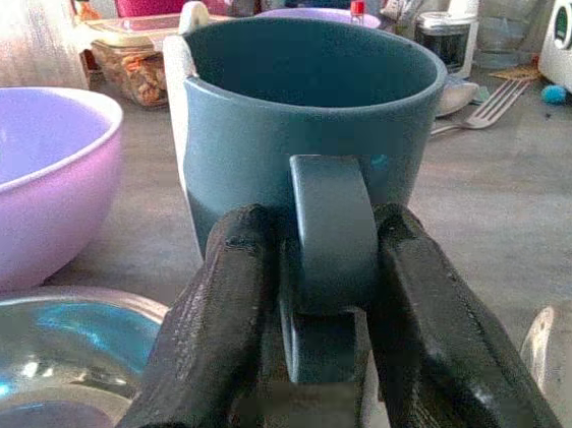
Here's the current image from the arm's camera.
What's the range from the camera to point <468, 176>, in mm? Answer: 238 millimetres
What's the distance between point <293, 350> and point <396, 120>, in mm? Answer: 53 millimetres
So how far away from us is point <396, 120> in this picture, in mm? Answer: 88 millimetres
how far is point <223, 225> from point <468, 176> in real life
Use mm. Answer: 194 millimetres
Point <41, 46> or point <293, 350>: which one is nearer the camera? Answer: point <293, 350>
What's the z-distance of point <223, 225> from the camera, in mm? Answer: 88 millimetres
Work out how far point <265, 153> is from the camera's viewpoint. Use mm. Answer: 90 millimetres
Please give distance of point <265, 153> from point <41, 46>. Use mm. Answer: 302 millimetres
